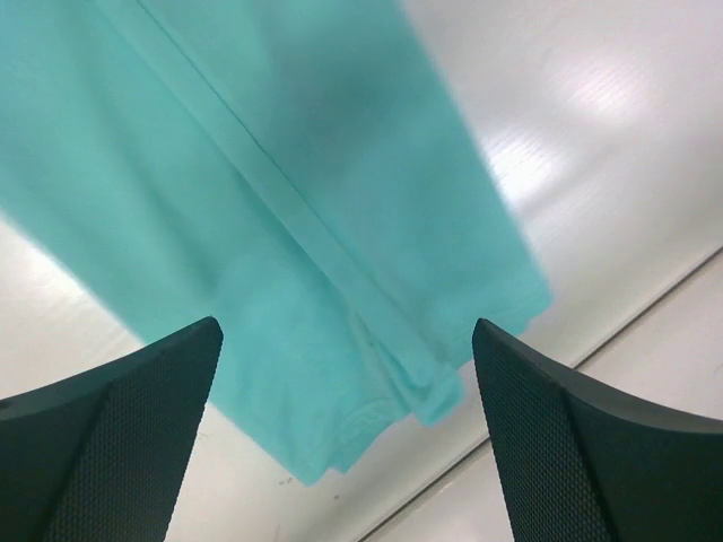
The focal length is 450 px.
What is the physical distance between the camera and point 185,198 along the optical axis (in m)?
0.226

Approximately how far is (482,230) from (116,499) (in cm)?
23.1

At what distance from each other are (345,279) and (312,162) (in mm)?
69

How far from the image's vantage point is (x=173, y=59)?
206 millimetres

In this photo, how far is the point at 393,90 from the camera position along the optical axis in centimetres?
23.3

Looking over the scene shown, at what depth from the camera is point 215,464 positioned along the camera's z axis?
0.919ft

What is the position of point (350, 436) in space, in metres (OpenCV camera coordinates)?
(-0.007, 0.108, 0.296)

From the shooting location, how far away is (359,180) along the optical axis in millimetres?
243

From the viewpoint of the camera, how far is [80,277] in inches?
8.93

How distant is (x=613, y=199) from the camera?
0.930 feet

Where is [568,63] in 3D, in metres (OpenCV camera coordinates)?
(0.117, -0.120, 0.249)

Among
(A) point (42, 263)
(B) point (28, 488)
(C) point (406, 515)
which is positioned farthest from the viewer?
(C) point (406, 515)

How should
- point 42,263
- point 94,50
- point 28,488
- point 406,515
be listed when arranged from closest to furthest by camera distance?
1. point 28,488
2. point 94,50
3. point 42,263
4. point 406,515

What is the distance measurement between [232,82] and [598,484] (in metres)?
0.217

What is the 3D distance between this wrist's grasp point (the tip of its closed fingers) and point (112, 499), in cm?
8.2

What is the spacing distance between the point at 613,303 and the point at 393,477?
0.651 ft

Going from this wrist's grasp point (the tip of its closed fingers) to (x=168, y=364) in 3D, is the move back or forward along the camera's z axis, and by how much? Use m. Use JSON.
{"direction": "back", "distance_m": 0.041}

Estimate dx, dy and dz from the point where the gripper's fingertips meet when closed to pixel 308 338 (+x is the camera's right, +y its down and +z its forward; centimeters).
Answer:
(-2.5, 2.1, 11.7)

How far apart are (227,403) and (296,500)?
3.63 inches

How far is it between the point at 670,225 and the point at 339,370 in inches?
9.62

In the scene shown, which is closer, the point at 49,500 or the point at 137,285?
the point at 49,500

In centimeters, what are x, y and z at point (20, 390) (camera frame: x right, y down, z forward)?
(-18.5, 6.2, 23.8)

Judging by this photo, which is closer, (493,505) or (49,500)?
(49,500)

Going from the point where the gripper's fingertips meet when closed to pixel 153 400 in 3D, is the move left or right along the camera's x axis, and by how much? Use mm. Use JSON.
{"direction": "left", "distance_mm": 41}

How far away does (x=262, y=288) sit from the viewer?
0.250m

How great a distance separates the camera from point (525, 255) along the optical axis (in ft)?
0.925

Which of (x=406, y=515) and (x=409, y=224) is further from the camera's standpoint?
(x=406, y=515)
